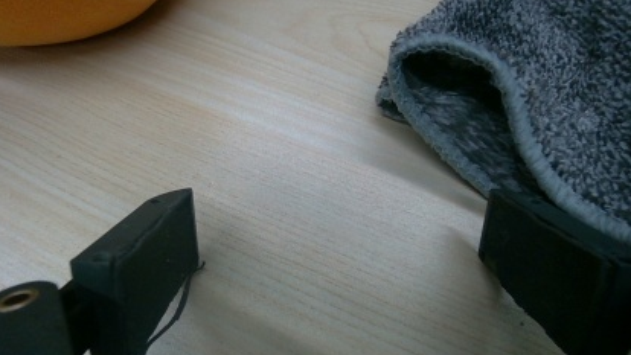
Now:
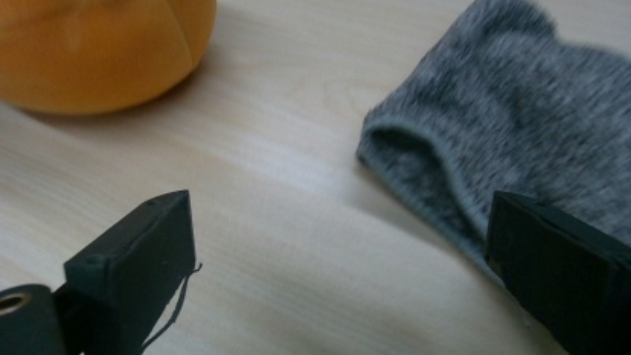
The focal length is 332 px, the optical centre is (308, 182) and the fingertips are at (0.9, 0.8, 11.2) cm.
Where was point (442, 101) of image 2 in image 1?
[492, 25]
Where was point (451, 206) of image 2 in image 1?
[506, 162]
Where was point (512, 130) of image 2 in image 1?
[584, 64]
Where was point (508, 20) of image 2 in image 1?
out of view
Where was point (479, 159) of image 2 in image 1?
[544, 99]
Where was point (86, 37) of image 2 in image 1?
out of view
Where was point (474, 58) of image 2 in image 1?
out of view
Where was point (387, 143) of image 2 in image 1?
[421, 81]
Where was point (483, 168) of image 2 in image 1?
[548, 112]
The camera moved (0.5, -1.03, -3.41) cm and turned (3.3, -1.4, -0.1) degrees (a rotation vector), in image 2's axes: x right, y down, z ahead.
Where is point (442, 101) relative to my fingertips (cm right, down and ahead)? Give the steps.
Same point in image 1: (492, 25)
Lens distortion: small
With the camera's turn undone = (492, 25) rotated by (-3.3, 1.4, 0.1) degrees = (498, 46)
Parallax in x = 498 − 442 = 56 px
Pixels from centre = 498 − 308 = 190 px
Depth = (focal length × move right − pixels from centre × move ahead) ÷ parallax = (332 × 0.5 − 190 × (-3.41)) ÷ 56 = (166 − (-647.9)) ÷ 56 = 813.9 ÷ 56 = 14.5 cm
Right of the camera = (x − centre x) × depth ÷ focal length = (442 − 308) × 14.5 ÷ 332 = 5.9 cm
Down from the camera = (y − centre y) × depth ÷ focal length = (101 − 182) × 14.5 ÷ 332 = -3.5 cm
From the fingertips = (right, down, depth) − fingertips = (5.9, -3.5, 14.5) − (0.9, 0.8, 11.2) = (5.0, -4.3, 3.3) cm
Between the fingers? no
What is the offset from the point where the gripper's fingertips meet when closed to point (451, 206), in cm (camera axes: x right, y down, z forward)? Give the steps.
Same point in image 1: (506, 162)
Lens distortion: small
With the camera's turn undone = (506, 162) rotated by (-3.3, 1.4, 0.1) degrees = (517, 181)
Parallax in x = 517 − 451 = 66 px
Pixels from centre = 517 − 308 = 209 px
Depth = (focal length × move right − pixels from centre × move ahead) ÷ parallax = (332 × 0.5 − 209 × (-3.41)) ÷ 66 = (166 − (-712.69)) ÷ 66 = 878.69 ÷ 66 = 13.3 cm
Right of the camera = (x − centre x) × depth ÷ focal length = (451 − 308) × 13.3 ÷ 332 = 5.7 cm
Down from the camera = (y − centre y) × depth ÷ focal length = (206 − 182) × 13.3 ÷ 332 = 1.0 cm
From the fingertips = (right, down, depth) − fingertips = (5.7, 1.0, 13.3) − (0.9, 0.8, 11.2) = (4.8, 0.2, 2.1) cm
Between the fingers? no
